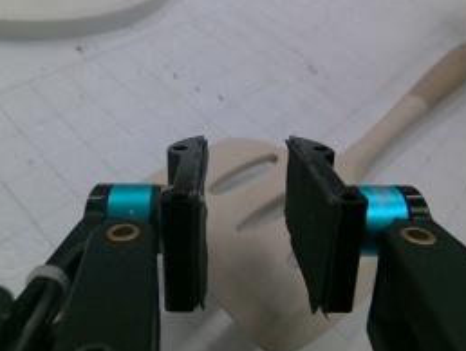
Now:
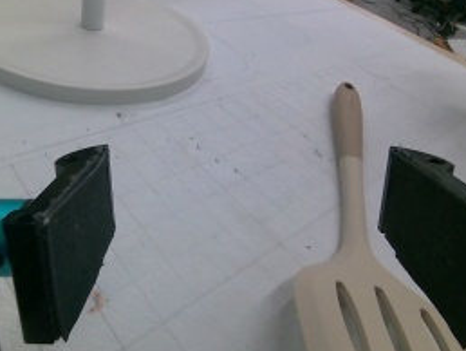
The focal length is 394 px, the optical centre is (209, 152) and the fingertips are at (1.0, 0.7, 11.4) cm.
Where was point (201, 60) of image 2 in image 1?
out of view
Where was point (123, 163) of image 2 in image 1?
[89, 103]
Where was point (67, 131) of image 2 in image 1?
[18, 73]
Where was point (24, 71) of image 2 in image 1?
out of view
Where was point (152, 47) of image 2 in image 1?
out of view
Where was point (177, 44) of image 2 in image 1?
out of view
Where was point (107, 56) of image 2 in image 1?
out of view
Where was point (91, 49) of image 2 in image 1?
out of view
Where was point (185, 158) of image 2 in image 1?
[160, 90]
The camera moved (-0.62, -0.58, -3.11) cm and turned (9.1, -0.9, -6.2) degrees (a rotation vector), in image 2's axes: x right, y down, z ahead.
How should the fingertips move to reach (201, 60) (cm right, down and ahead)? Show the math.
Match in image 1: out of view, so can't triangulate
Estimated depth ~ 34.0 cm
Right of the camera = (x - centre x) * depth / focal length = (201 - 209) * 34.0 / 394 = -0.7 cm
Down from the camera = (y - centre y) * depth / focal length = (60 - 152) * 34.0 / 394 = -7.9 cm
From the fingertips = (right, down, depth) - fingertips = (-0.7, -7.9, 34.0) - (1.0, 0.7, 11.4) = (-1.7, -8.6, 22.6) cm
Between the fingers? no
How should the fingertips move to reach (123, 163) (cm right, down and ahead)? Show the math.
Match in image 1: (89, 103)
Lens distortion: small
Without the rotation = (89, 103) rotated by (-9.1, 0.9, 6.2) degrees = (99, 154)
Shift in x = 99 - 123 = -24 px
Pixels from centre = 99 - 209 = -110 px
Depth = (focal length * move right - pixels from centre * move ahead) / shift = (394 * (-0.62) - (-110) * (-3.11)) / (-24) = (-244.28 - 342.1) / (-24) = -586.38 / (-24) = 24.4 cm
Right of the camera = (x - centre x) * depth / focal length = (123 - 209) * 24.4 / 394 = -5.3 cm
Down from the camera = (y - centre y) * depth / focal length = (163 - 152) * 24.4 / 394 = 0.7 cm
From the fingertips = (right, down, depth) - fingertips = (-5.3, 0.7, 24.4) - (1.0, 0.7, 11.4) = (-6.3, 0.0, 13.0) cm
Between the fingers? no
